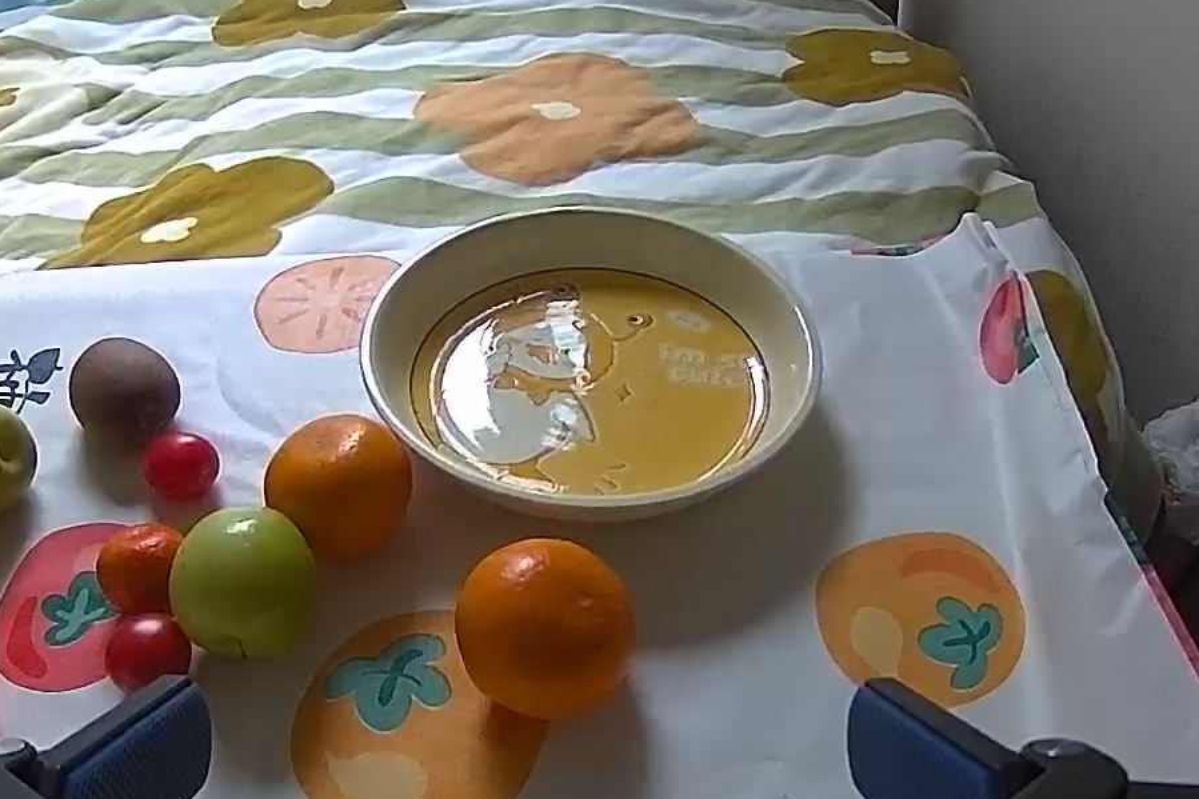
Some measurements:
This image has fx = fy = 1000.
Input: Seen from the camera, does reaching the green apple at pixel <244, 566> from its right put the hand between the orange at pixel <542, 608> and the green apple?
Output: Yes.
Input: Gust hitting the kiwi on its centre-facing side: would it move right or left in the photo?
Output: Left.
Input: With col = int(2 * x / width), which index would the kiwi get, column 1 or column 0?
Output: Column 0.
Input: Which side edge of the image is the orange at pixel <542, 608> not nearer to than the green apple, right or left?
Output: Left.
